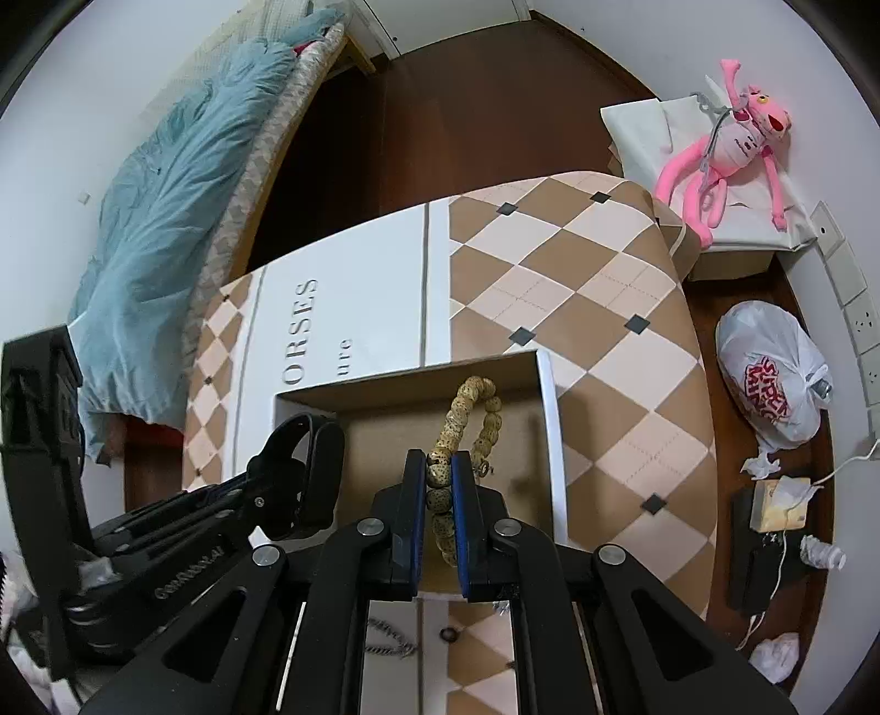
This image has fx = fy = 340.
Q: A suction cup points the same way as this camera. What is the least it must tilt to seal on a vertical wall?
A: 62 deg
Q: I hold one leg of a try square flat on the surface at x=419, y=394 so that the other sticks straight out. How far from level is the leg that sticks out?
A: 4 deg
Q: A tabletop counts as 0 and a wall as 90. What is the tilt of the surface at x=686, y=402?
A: 0 deg
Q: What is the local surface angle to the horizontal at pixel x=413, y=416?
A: 4 deg
